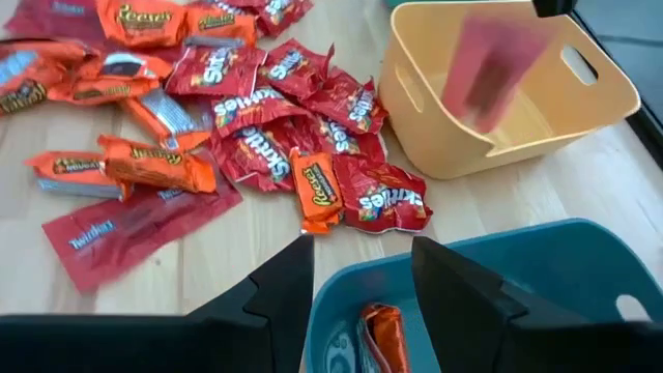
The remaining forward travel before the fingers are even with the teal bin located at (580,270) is 9.2 centimetres.
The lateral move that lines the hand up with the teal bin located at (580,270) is 15.3 centimetres right.
